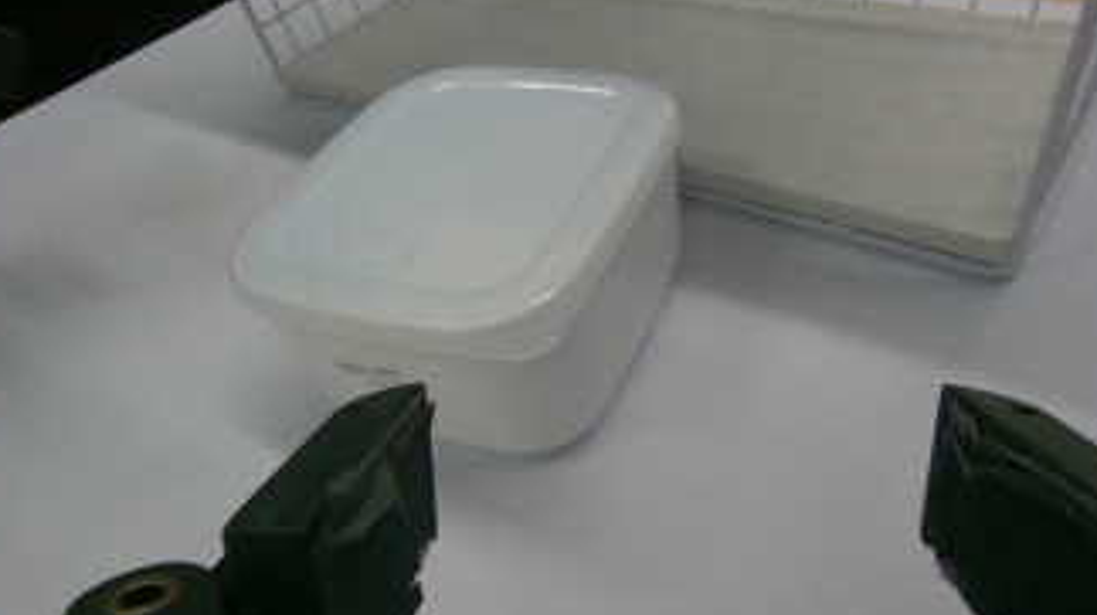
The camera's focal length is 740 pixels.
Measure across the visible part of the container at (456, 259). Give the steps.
Real span ≈ 12.1 cm
Edges: (302, 174), (660, 301)
Apparent span = √((660 − 302)² + (301 − 174)²) = 380 px
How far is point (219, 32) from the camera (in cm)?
49.4
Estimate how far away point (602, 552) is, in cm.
20.7
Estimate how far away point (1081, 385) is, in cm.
21.6
